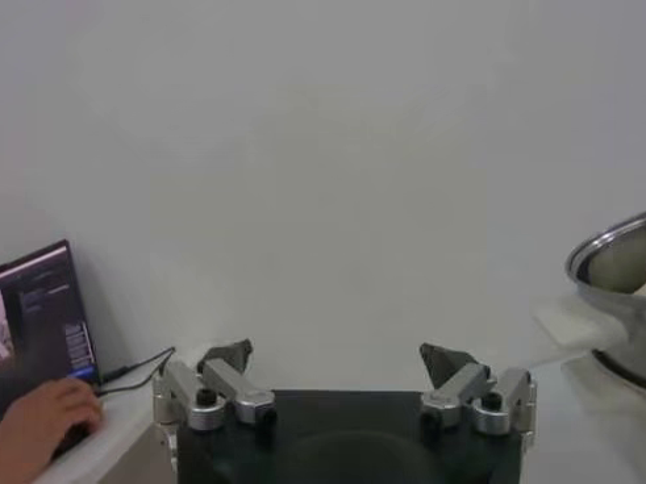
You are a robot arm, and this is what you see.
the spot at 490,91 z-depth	62.2 cm
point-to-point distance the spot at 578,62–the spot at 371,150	30.8 cm
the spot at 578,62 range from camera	60.0 cm
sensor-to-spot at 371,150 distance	65.4 cm
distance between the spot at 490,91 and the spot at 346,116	20.9 cm
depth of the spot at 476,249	65.5 cm
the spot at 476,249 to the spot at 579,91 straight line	26.1 cm
